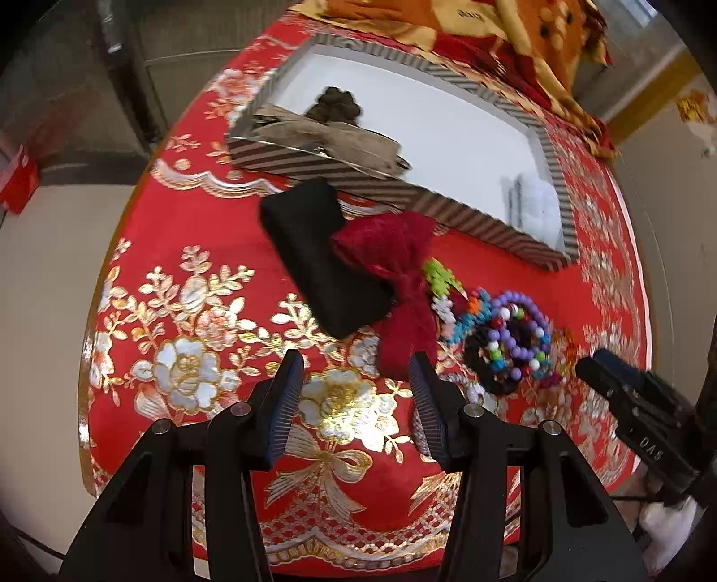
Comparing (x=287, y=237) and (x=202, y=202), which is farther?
(x=202, y=202)

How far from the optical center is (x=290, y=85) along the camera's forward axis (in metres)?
0.229

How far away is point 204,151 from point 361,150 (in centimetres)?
13.6

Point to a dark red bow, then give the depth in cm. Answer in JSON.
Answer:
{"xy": [399, 287], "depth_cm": 16.5}

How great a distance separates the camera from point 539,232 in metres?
0.204

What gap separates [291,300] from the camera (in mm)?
179

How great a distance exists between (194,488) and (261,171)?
0.800 feet

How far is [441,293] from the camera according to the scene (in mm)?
170

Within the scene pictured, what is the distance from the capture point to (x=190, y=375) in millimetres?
152

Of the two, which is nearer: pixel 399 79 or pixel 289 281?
pixel 289 281

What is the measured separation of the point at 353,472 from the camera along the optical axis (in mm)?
157

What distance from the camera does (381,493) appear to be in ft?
0.512

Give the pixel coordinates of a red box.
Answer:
(18,179)

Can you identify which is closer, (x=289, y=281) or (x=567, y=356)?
(x=289, y=281)

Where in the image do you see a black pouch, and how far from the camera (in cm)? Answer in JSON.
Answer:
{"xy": [314, 251], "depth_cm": 15.5}

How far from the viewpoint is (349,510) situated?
0.149 m

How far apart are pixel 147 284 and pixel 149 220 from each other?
0.165 ft

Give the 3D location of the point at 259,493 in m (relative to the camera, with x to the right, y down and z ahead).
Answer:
(-0.064, 0.134, 0.141)

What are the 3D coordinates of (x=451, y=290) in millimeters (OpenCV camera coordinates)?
(68, -1, 186)

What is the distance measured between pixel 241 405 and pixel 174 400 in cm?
11.4
